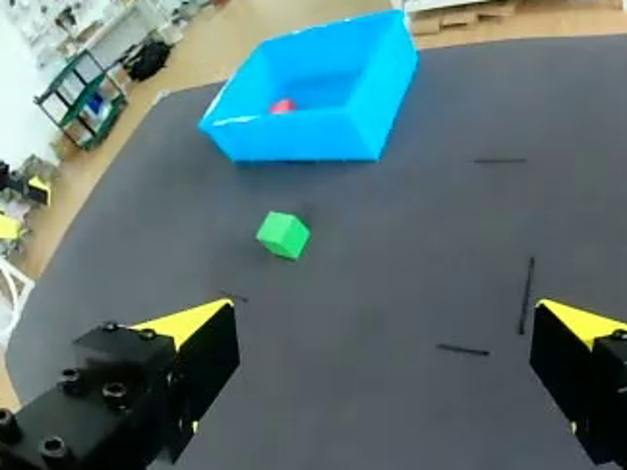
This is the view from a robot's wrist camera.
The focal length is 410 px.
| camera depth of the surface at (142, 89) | 3463 mm. |
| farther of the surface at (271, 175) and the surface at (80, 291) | The surface at (80, 291). |
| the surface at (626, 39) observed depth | 298 mm. |
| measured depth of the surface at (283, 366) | 327 mm. |
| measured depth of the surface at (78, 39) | 3465 mm. |
